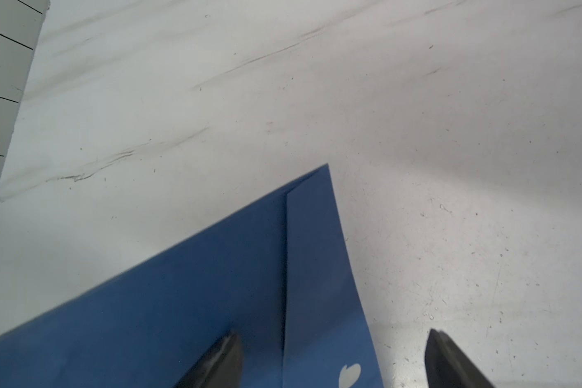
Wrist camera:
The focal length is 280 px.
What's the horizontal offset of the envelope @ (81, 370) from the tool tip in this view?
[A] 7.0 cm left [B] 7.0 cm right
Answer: A
